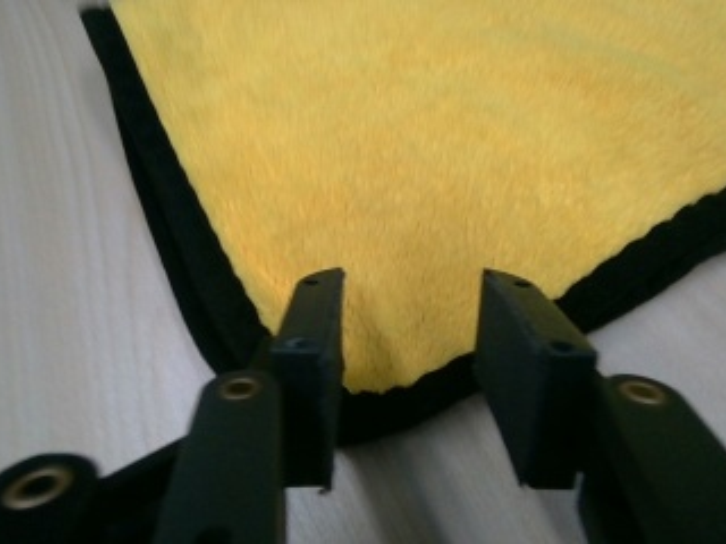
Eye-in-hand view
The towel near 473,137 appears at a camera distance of 6.0 in.
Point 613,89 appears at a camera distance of 6.4 in.
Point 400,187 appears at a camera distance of 5.6 in.
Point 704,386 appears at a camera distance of 4.6 in.
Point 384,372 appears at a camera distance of 4.1 in.
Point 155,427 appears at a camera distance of 4.7 in.
